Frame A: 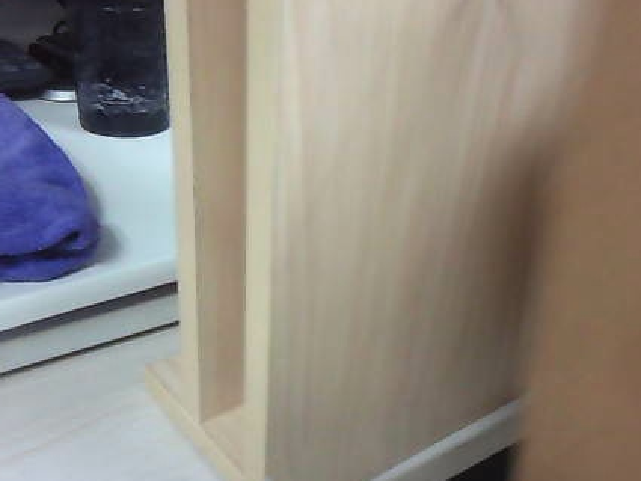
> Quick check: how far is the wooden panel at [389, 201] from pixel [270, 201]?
Straight line: 0.05 m.
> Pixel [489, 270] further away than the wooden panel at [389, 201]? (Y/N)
Y
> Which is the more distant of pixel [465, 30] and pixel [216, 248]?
It would be pixel [216, 248].
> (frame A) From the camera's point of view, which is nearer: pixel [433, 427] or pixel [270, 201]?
That's pixel [270, 201].
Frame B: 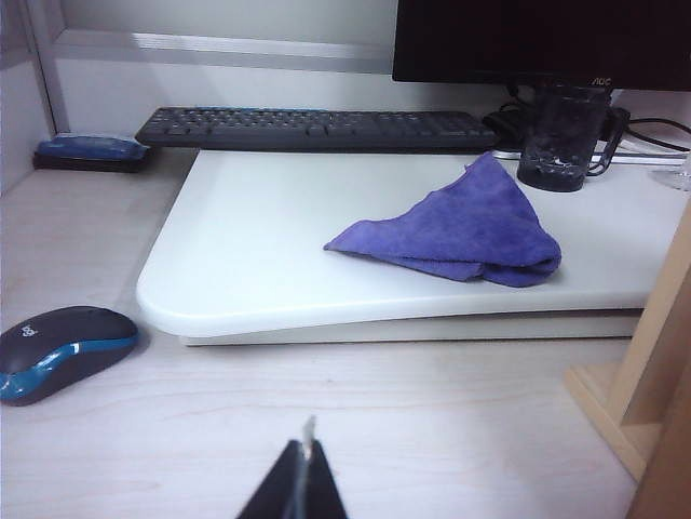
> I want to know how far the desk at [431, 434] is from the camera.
It's roughly 0.31 m from the lens.
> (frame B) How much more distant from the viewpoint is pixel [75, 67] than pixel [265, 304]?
About 0.35 m further away.
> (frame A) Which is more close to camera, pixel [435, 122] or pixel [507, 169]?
Pixel [435, 122].
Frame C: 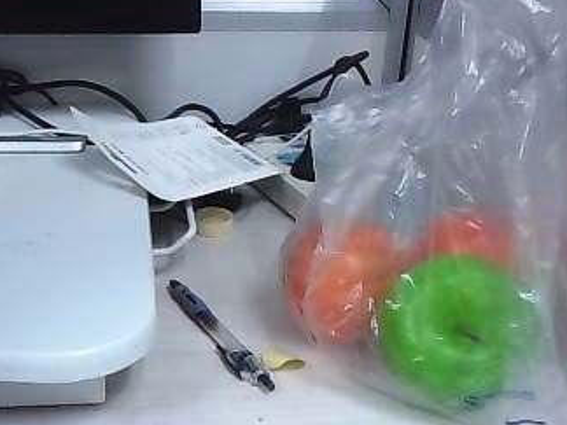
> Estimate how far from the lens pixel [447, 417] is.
I'd say 0.44 m.
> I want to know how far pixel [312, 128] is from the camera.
Depth: 0.43 m.
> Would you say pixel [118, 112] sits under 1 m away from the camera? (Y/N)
Y
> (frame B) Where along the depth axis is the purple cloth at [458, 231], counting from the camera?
0.37 m.
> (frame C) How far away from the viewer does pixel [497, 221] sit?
0.41 m.
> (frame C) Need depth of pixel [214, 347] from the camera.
It's 0.49 m away.
